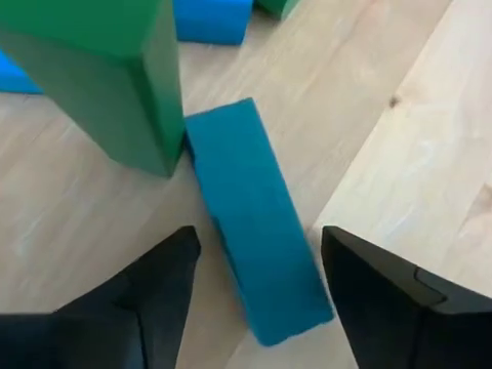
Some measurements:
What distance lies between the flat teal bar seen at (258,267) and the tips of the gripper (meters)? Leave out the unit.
0.020
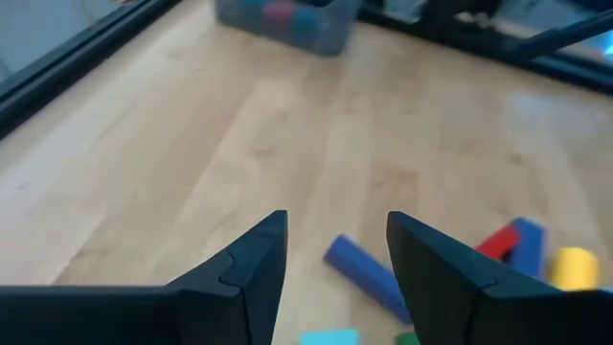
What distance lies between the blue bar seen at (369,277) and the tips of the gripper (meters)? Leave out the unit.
0.119
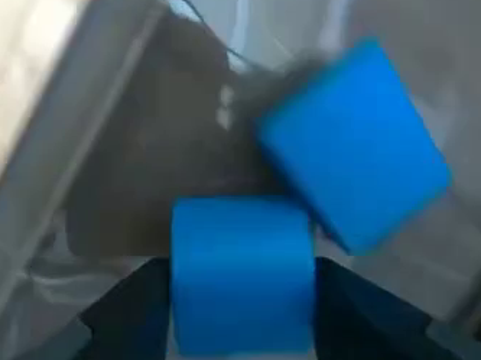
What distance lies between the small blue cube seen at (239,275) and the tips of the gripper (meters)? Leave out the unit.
0.013
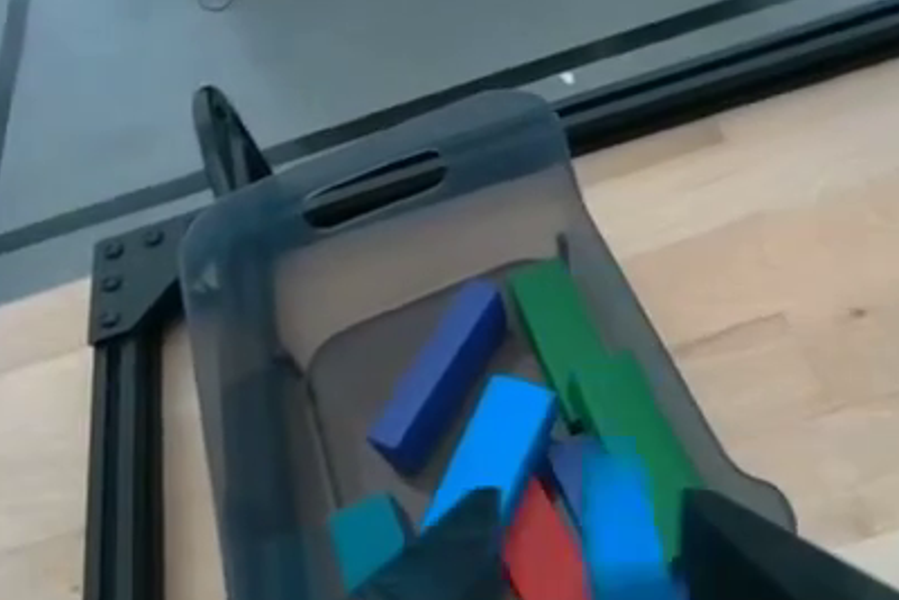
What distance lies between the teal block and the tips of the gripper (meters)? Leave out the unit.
0.163
